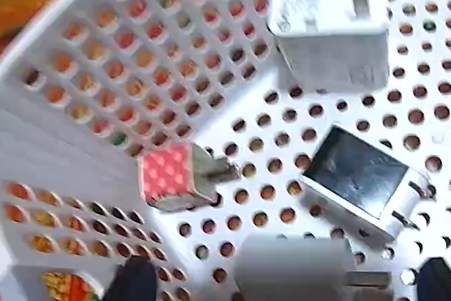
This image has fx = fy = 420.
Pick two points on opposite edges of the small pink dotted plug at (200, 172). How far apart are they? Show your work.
True span ~ 5.0 cm
Edges: (139, 183), (236, 167)
Span in pixels = sqrt((236 - 139)**2 + (183 - 167)**2) = 98 px
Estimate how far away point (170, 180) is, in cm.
19.1
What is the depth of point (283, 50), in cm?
18.3
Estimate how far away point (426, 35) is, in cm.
21.8
